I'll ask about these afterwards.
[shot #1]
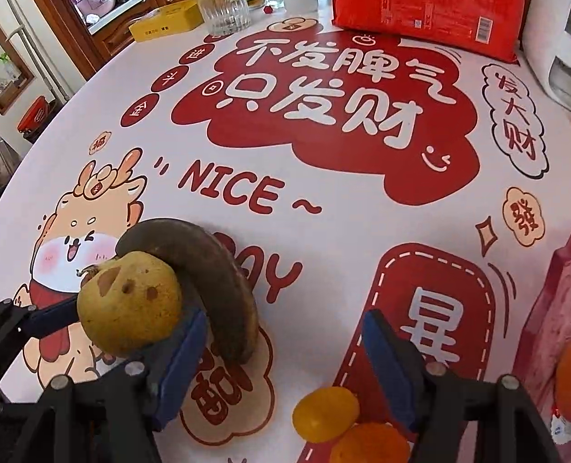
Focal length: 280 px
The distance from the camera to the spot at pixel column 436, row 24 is 25.6cm.
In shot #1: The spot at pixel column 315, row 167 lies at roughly 21.4cm from the camera.
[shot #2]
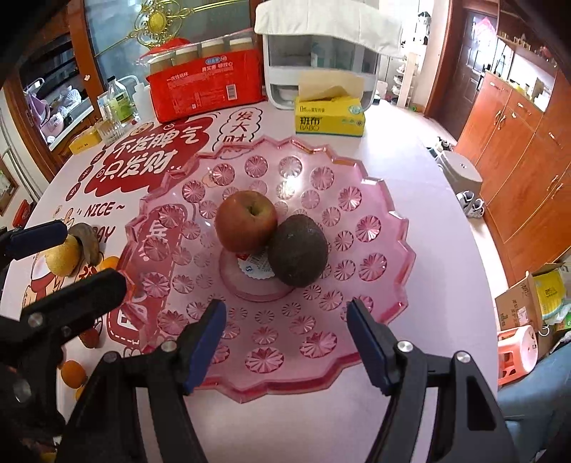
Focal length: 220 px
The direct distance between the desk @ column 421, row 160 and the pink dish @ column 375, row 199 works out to 25.2cm.
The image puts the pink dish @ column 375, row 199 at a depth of 20.9cm.
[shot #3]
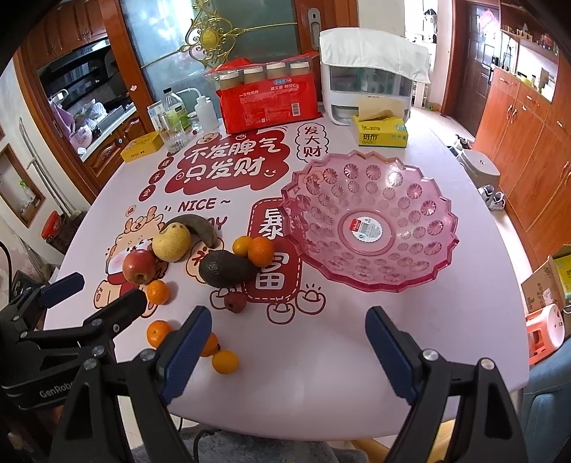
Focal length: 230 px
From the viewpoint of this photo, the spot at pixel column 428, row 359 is 6.5cm away.
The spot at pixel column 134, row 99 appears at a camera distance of 64.5cm.
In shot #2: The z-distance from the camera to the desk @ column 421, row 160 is 34.6cm.
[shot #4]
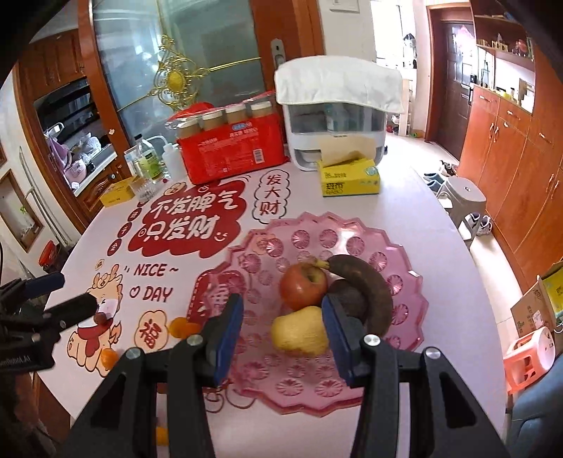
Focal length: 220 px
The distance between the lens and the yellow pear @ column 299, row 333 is 21.0cm.
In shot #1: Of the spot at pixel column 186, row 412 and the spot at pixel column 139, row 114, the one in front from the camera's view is the spot at pixel column 186, row 412.
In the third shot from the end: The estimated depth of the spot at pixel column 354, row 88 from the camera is 32.3cm.
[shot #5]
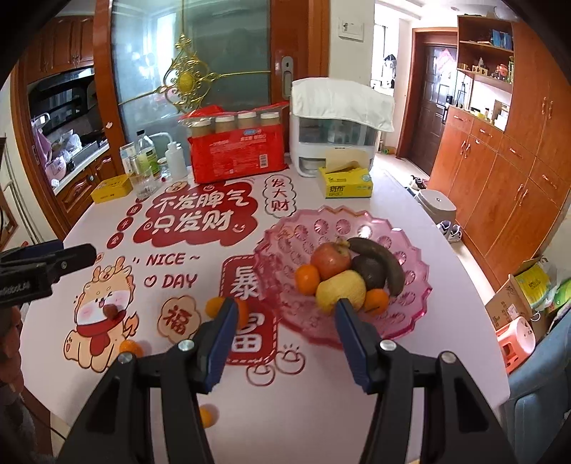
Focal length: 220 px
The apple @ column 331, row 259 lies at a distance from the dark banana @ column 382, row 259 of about 8.9cm.
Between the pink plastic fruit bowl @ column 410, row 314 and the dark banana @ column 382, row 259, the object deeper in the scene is the dark banana.
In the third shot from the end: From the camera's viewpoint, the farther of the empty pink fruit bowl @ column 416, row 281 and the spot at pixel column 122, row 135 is the spot at pixel column 122, row 135.
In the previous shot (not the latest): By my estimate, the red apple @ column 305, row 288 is 26.1cm from the camera.
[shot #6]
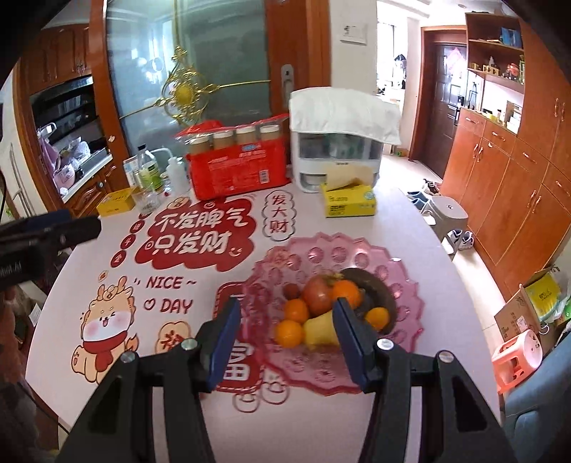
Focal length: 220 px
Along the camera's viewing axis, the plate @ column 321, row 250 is 39.5cm out.
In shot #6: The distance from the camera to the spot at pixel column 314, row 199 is 60.3cm.
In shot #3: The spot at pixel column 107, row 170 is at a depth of 123.8cm.
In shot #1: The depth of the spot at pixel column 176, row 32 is 42.1cm.
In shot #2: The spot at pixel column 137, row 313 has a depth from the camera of 14.1cm.
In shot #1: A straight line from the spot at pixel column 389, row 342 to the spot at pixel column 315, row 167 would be 15.5cm long.
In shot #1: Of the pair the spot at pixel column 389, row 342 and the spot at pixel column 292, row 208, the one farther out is the spot at pixel column 292, row 208.
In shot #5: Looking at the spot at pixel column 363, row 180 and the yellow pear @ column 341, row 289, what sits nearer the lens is the yellow pear @ column 341, row 289.
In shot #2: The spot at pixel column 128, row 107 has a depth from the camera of 46.8cm.
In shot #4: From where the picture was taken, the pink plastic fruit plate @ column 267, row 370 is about 21.3cm away.
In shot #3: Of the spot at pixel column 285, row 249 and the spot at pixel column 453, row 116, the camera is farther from the spot at pixel column 453, row 116.
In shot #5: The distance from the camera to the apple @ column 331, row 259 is 33.1cm.
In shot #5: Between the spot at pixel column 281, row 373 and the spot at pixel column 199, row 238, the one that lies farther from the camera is the spot at pixel column 199, row 238.
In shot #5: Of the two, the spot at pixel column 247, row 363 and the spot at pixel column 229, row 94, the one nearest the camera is the spot at pixel column 247, row 363.
